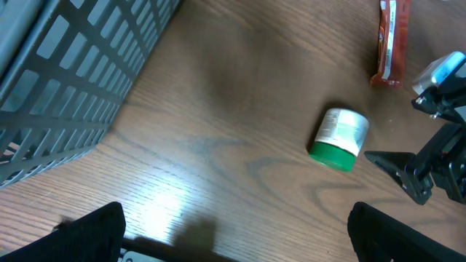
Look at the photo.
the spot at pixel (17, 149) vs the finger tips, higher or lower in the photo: higher
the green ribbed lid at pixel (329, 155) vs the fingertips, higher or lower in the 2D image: higher
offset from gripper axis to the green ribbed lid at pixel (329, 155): right 140 mm, then down 113 mm
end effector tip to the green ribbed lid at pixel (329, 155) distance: 289 mm
